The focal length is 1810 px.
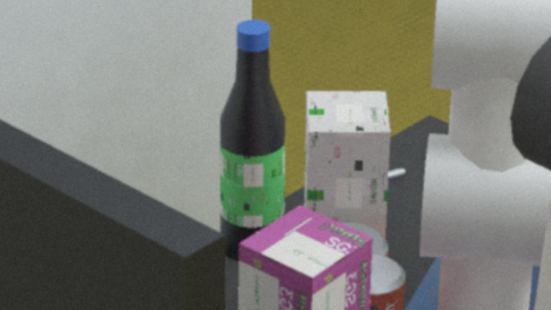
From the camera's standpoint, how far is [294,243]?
1358 millimetres

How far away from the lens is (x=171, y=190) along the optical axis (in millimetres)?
2111

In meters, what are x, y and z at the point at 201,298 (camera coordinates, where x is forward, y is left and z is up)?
(0.650, 0.026, -0.051)

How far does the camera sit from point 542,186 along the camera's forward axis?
1.378 meters

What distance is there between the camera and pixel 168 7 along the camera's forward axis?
6.540ft

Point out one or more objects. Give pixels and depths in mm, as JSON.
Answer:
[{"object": "bottle", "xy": [250, 143], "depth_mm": 1635}]

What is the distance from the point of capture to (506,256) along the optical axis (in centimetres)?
140.4

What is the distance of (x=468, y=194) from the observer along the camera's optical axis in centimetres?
138.3

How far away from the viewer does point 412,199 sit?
180.1 cm

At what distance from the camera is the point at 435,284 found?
167.2 cm
